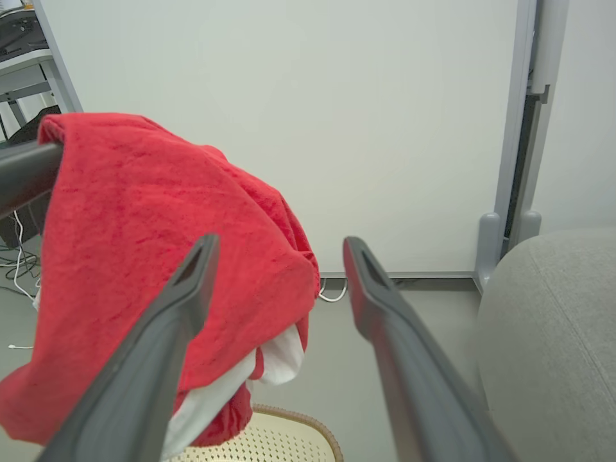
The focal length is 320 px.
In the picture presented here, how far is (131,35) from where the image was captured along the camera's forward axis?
643 mm

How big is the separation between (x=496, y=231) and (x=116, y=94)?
0.96 m

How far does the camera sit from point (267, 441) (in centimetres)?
49.7

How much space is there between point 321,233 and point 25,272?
1341 millimetres

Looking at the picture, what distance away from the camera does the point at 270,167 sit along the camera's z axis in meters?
0.75

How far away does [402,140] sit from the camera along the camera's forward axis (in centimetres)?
67.9

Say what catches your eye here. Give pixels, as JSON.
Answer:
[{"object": "hanging garment", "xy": [152, 224]}]

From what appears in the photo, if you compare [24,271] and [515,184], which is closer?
[515,184]

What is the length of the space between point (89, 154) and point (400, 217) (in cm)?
72.4

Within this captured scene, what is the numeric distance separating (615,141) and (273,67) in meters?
0.69

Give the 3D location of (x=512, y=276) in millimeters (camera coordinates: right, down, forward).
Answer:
(282, 63, 450)

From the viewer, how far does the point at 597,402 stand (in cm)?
26.8

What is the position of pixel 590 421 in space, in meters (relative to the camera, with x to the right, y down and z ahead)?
(0.236, 0.159, 0.264)

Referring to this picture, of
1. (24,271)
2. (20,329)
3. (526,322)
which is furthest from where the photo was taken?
(24,271)

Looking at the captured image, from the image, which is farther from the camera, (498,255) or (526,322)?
(498,255)

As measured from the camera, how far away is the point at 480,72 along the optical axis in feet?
1.96

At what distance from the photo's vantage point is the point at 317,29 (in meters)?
0.59

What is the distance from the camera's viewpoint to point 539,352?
0.35 meters
